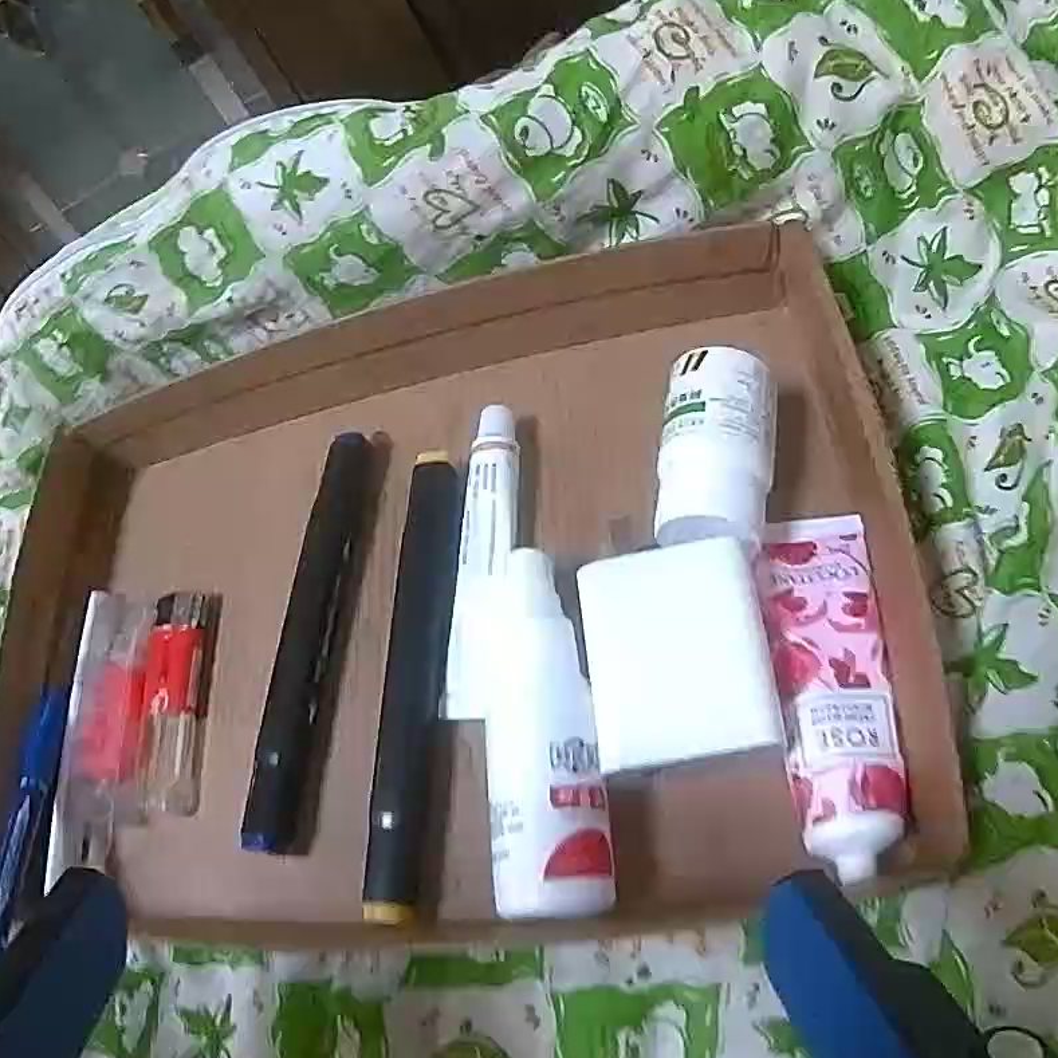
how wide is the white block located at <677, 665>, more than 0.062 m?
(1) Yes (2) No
(2) No
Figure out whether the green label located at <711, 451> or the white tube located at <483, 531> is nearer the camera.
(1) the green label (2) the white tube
(1) the green label
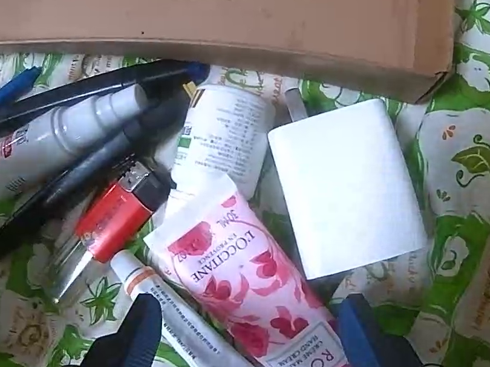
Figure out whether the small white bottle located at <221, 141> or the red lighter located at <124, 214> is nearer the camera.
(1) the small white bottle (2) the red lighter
(1) the small white bottle
